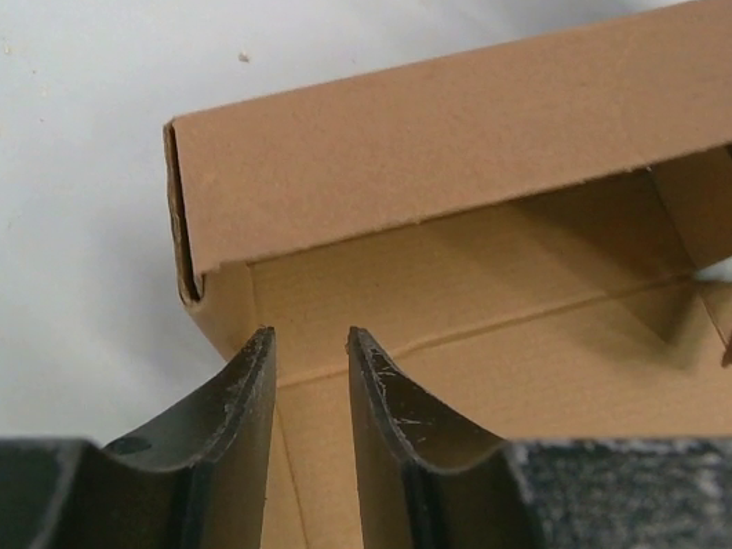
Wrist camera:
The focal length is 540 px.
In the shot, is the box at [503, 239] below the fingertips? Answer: No.
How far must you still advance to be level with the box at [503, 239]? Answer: Counting only the direction the gripper points, the box at [503, 239] is ahead of the jaw tips by 2.5 inches.
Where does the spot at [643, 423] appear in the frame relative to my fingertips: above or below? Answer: In the frame, the spot at [643, 423] is below the fingertips.
